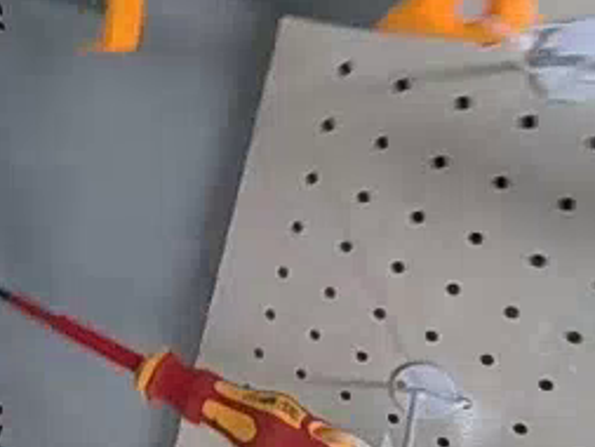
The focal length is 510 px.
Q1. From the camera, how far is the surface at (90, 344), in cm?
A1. Around 25.0 cm.

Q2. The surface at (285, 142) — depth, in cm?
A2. 30.0 cm, roughly.

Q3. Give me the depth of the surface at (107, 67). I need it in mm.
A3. The surface at (107, 67) sits about 334 mm away.

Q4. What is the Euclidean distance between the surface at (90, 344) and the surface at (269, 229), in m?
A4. Close to 0.124 m.

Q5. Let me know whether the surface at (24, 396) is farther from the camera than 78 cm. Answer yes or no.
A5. No

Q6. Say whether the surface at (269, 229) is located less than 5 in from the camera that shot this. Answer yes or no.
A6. No

